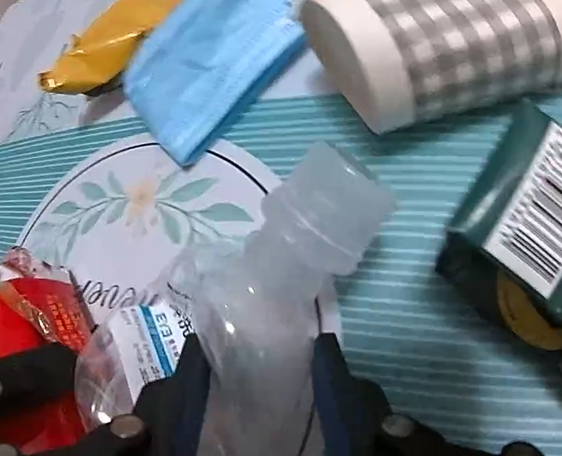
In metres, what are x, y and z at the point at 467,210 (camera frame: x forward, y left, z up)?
(0.079, -0.037, 0.004)

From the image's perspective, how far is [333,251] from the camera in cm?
10.1

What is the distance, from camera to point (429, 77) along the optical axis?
111 mm

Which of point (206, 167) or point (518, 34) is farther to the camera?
point (206, 167)

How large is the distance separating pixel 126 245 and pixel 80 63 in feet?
0.33

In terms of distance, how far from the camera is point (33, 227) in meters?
0.21

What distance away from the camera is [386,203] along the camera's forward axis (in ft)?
0.34

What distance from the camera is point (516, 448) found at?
0.06 m

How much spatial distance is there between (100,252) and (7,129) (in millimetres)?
167

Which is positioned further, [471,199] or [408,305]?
[408,305]

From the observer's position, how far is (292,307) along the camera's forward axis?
106mm

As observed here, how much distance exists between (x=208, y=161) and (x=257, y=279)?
3.34 inches

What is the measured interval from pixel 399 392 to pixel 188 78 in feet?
0.49

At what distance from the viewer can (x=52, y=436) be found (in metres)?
0.12

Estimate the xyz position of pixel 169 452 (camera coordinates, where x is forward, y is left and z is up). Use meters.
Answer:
(0.067, 0.020, -0.041)

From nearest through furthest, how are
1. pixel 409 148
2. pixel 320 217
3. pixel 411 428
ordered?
pixel 411 428 < pixel 320 217 < pixel 409 148

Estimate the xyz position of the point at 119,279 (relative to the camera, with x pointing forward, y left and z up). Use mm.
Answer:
(173, 69, -22)

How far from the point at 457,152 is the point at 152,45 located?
5.54 inches

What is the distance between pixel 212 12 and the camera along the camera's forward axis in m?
0.17

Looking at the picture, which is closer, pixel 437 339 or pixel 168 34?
pixel 437 339

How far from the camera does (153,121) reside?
0.18 metres

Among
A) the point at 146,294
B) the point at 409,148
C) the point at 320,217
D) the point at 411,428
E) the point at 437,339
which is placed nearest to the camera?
the point at 411,428

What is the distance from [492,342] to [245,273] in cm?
7.7
